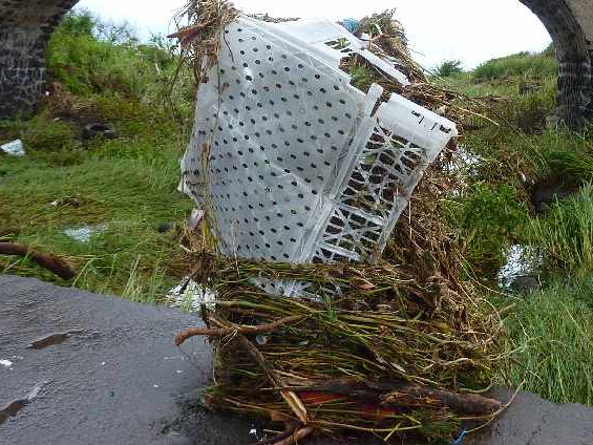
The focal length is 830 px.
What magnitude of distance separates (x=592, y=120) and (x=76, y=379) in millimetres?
8241

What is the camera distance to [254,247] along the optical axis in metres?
1.65

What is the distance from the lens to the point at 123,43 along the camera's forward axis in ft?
49.4

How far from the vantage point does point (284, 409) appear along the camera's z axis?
1635 mm

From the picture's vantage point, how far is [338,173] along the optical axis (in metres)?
1.56

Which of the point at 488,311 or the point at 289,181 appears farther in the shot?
the point at 488,311

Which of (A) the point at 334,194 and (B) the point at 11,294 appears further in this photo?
(B) the point at 11,294

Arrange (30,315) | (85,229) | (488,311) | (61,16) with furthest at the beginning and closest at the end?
1. (61,16)
2. (85,229)
3. (30,315)
4. (488,311)

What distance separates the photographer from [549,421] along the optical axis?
1744mm

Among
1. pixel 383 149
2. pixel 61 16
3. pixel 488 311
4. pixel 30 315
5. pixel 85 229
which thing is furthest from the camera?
pixel 61 16

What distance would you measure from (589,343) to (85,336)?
1.74 metres

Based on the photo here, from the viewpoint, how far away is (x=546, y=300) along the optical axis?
161 inches

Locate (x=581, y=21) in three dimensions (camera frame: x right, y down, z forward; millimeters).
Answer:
(3076, -2165, 8903)

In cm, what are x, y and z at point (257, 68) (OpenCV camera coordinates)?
(-7, -29, 159)

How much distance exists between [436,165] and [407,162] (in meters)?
0.13

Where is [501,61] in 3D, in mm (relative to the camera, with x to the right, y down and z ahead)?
(4519, -3556, 18285)

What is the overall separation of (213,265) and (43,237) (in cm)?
367

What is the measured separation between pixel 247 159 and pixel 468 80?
17.6 m

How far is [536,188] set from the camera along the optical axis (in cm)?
777

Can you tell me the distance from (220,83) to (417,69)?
0.40 meters

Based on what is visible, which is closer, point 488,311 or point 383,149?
point 383,149

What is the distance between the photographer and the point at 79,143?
34.4ft

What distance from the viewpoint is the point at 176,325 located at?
236cm
